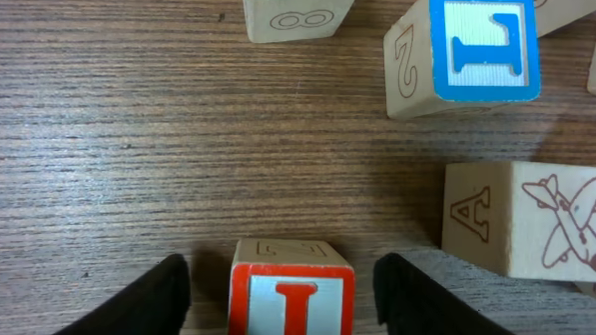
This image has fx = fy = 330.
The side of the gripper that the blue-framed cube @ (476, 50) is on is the right.
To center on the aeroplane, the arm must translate right.
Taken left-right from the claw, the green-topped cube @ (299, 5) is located 0.4 centimetres to the right.
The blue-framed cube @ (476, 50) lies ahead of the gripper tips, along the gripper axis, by 1.7 centimetres.
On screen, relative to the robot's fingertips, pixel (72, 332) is lower.
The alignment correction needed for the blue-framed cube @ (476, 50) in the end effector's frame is 5.0 centimetres to the right and 6.0 centimetres up.
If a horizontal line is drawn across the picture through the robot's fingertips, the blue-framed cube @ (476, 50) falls above it.
